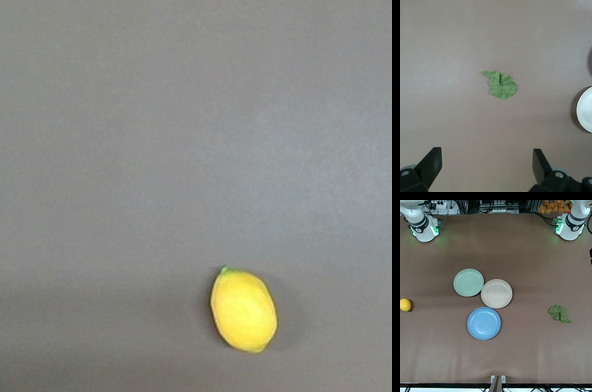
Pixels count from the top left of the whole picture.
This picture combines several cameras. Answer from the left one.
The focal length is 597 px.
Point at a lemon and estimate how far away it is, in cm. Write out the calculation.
Pixel: (241, 309)
Edges: (243, 271), (243, 351)
Apparent span = 351 - 271 = 80 px
Actual span ≈ 7.9 cm
Distance = focal length · actual span / apparent span = 597 · 7.9 / 80 = 59.0 cm
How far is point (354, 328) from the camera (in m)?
0.63
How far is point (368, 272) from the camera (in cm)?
63.1
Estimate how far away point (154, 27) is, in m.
0.61
